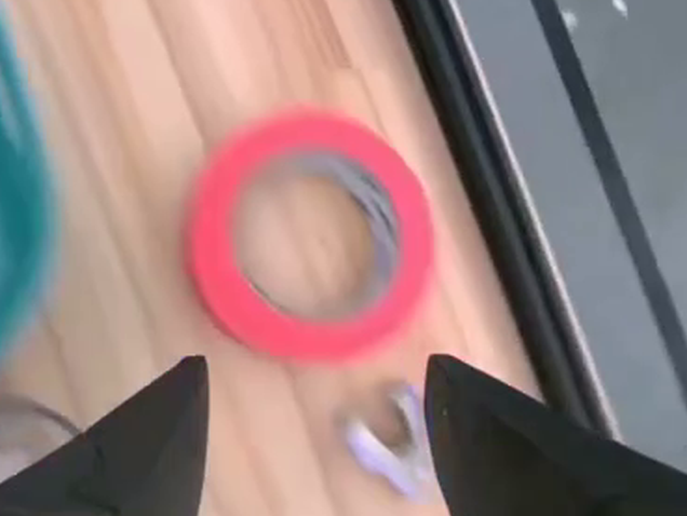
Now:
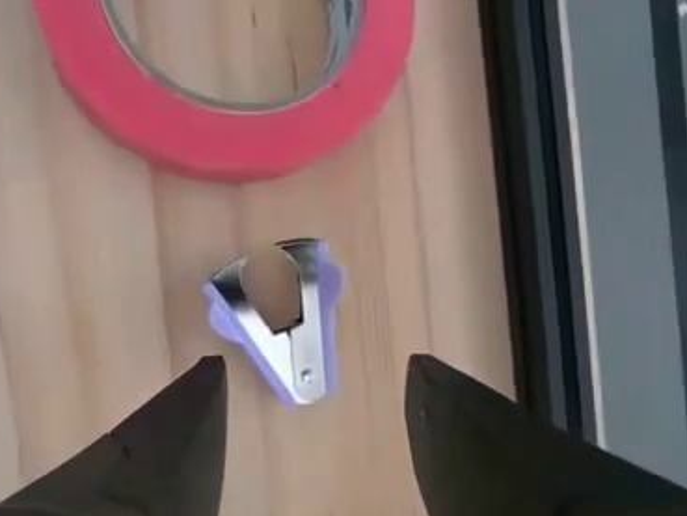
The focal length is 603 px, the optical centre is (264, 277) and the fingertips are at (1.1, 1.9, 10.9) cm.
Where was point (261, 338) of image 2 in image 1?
[391, 463]
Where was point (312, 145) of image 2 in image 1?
[391, 328]
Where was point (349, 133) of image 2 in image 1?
[408, 314]
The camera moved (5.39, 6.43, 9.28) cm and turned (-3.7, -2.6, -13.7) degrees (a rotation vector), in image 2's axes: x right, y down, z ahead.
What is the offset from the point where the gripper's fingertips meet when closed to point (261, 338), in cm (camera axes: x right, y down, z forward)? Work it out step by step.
In image 1: (391, 463)
Lens distortion: small
With the camera's turn undone = (391, 463) rotated by (3.7, 2.6, 13.7) degrees = (374, 450)
Parallax in x = 374 - 261 = 113 px
Pixels from centre = 374 - 264 = 110 px
Depth = (focal length * move right - pixels from centre * move ahead) / parallax = (603 * 5.39 - 110 * 9.28) / 113 = (3250.17 - 1020.8) / 113 = 2229.37 / 113 = 19.7 cm
Right of the camera = (x - centre x) * depth / focal length = (261 - 264) * 19.7 / 603 = -0.1 cm
Down from the camera = (y - centre y) * depth / focal length = (338 - 277) * 19.7 / 603 = 2.0 cm
From the fingertips = (right, down, depth) - fingertips = (-0.1, 2.0, 19.7) - (1.1, 1.9, 10.9) = (-1.2, 0.1, 8.8) cm
Is that point where the fingertips would close? no
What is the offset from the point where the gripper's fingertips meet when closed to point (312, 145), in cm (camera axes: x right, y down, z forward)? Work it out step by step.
In image 1: (391, 328)
Lens distortion: small
With the camera's turn undone = (391, 328) rotated by (3.7, 2.6, 13.7) degrees = (408, 322)
Parallax in y = 322 - 145 = 177 px
Pixels from centre = 322 - 277 = 45 px
Depth = (focal length * move down - pixels from centre * move ahead) / parallax = (603 * 6.43 - 45 * 9.28) / 177 = (3877.29 - 417.6) / 177 = 3459.69 / 177 = 19.5 cm
Right of the camera = (x - centre x) * depth / focal length = (312 - 264) * 19.5 / 603 = 1.6 cm
Down from the camera = (y - centre y) * depth / focal length = (145 - 277) * 19.5 / 603 = -4.3 cm
From the fingertips = (right, down, depth) - fingertips = (1.6, -4.3, 19.5) - (1.1, 1.9, 10.9) = (0.5, -6.2, 8.6) cm
Is that point where the fingertips would close? no
